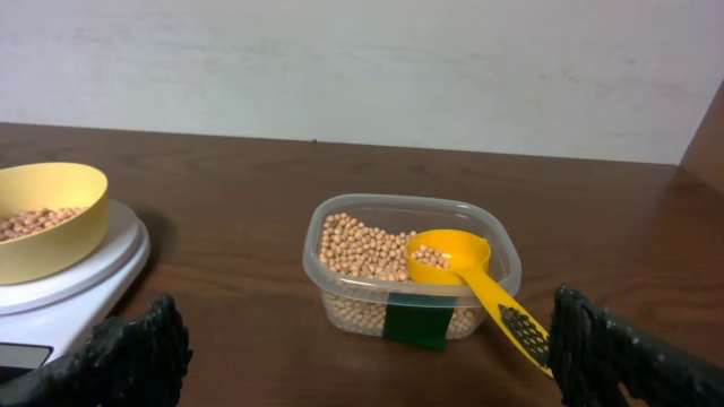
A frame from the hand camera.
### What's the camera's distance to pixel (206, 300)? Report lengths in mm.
311 millimeters

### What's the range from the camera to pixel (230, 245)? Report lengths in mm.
374 millimeters

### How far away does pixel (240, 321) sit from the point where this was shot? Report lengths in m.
0.295 meters

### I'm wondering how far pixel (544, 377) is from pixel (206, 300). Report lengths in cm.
27.4 centimeters

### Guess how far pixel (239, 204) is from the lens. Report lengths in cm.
44.1 centimeters

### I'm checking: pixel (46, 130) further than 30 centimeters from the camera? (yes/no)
Yes

